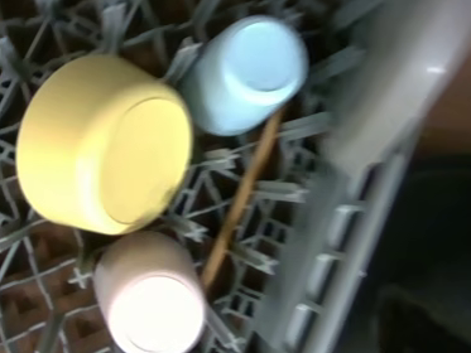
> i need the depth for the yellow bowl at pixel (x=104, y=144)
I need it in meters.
0.219
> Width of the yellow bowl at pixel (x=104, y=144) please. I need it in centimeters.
11.1
